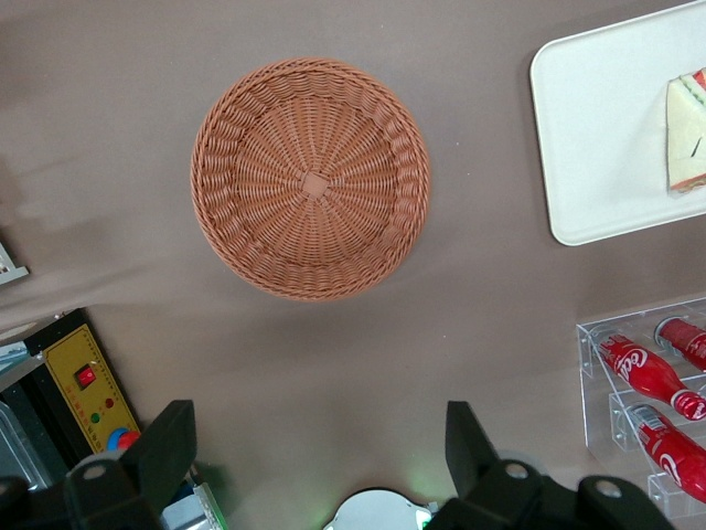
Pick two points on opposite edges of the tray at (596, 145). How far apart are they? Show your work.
True size ≈ 26.5 cm
Edge pixels: (615, 25), (643, 228)
Apparent size = √((643 − 615)² + (228 − 25)²) = 205 px
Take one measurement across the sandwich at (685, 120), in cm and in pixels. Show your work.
True size ≈ 14.5 cm
Edge pixels: (685, 75), (685, 191)
Apparent size = 191 − 75 = 116 px
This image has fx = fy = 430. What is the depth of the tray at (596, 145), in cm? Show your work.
Depth = focal length × true size / apparent size = 430 × 26.5 / 205 = 55.6 cm
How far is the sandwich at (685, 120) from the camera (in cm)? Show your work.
Depth = focal length × true size / apparent size = 430 × 14.5 / 116 = 53.8 cm
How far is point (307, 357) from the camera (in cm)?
64.6
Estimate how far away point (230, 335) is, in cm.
63.5
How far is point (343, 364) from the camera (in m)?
0.65
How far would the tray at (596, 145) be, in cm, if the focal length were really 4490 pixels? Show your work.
Depth = focal length × true size / apparent size = 4490 × 26.5 / 205 = 580.4 cm
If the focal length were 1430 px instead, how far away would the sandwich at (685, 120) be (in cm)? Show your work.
Depth = focal length × true size / apparent size = 1430 × 14.5 / 116 = 178.8 cm
